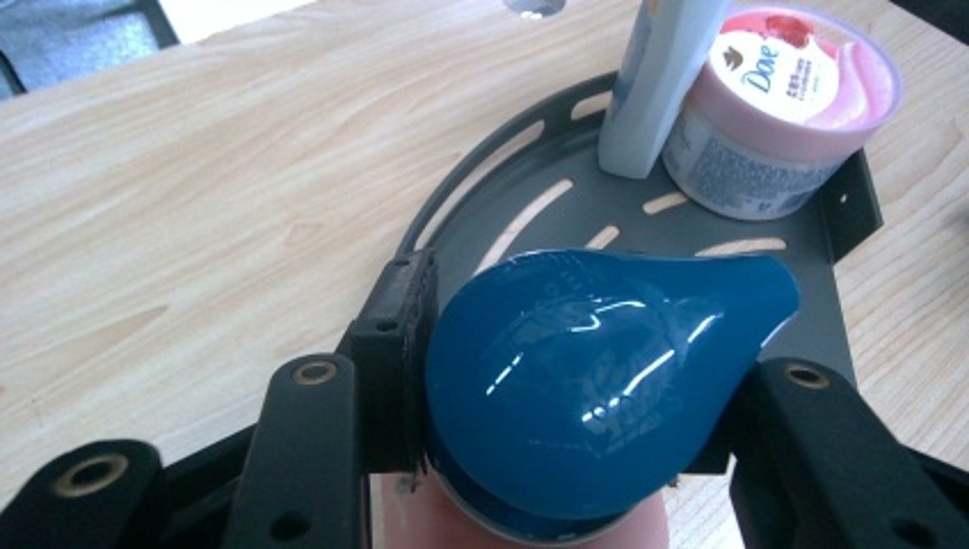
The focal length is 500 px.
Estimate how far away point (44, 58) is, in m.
1.215
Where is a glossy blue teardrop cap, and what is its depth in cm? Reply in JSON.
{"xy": [595, 371], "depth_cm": 7.1}
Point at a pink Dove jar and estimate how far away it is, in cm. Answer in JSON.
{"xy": [789, 104], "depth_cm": 22.8}
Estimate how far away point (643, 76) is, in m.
0.232
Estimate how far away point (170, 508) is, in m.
0.063
